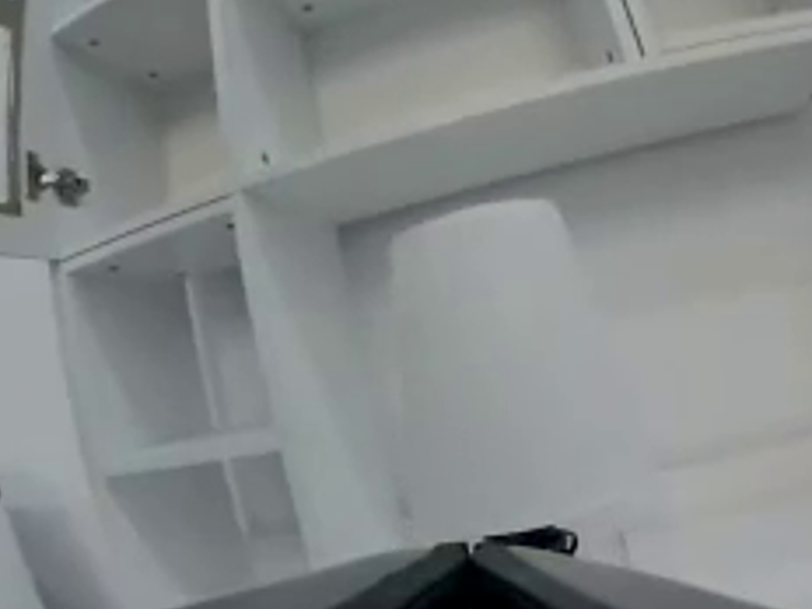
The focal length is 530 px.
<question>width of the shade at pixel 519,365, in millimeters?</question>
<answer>131 mm</answer>
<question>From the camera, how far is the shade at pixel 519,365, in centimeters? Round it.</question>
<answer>29 cm</answer>
